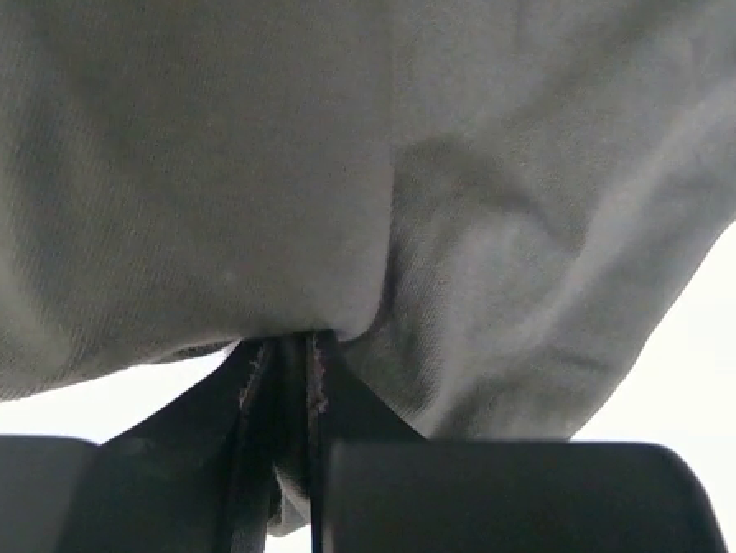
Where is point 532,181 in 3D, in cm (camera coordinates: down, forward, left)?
(-2.4, 16.3, -4.1)

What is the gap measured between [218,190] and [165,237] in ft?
0.044

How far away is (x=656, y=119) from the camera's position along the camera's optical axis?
17.3cm

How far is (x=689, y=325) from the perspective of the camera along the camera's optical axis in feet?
0.717

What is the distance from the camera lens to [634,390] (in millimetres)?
222

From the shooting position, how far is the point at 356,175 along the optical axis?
0.133 meters

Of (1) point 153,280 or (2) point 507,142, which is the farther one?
(2) point 507,142

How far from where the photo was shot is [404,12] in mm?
133

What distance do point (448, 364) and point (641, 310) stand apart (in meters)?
0.068

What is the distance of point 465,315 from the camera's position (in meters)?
0.162

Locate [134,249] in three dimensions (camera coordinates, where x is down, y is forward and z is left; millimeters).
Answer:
(-5, 112, 42)

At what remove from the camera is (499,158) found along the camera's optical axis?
158mm

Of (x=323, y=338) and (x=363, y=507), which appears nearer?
(x=363, y=507)

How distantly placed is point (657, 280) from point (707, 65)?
61 millimetres

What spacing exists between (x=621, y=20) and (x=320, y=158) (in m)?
0.091

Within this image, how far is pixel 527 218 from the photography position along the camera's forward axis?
16.5 centimetres

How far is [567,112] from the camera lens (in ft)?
0.536

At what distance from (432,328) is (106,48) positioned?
9.5 cm

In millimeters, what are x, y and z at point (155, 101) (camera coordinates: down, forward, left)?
(-31, 111, 38)

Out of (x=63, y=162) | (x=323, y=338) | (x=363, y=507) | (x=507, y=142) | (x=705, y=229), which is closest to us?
(x=363, y=507)

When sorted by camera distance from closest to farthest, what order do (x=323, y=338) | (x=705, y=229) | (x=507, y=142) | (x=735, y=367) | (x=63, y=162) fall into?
(x=63, y=162)
(x=323, y=338)
(x=507, y=142)
(x=705, y=229)
(x=735, y=367)

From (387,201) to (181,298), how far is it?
0.049 m

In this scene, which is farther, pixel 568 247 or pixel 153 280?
pixel 568 247
